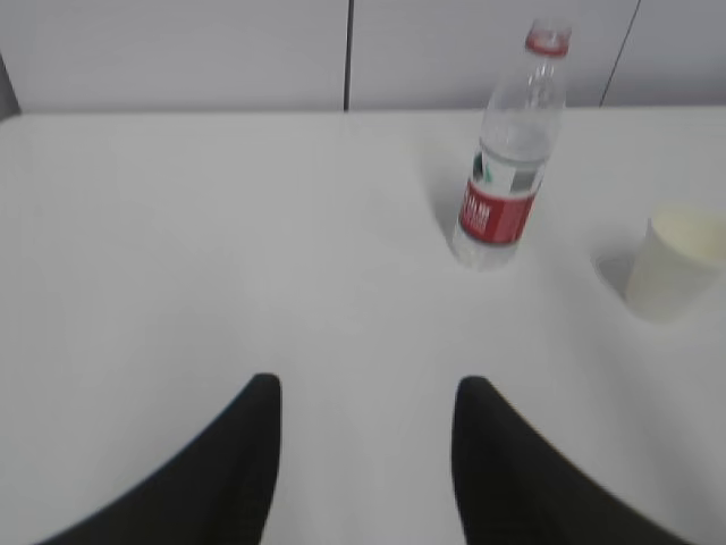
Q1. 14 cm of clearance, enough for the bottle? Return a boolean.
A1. true

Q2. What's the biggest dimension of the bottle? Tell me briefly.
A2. Approximately 22 cm.

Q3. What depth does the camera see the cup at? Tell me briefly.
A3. Around 44 cm.

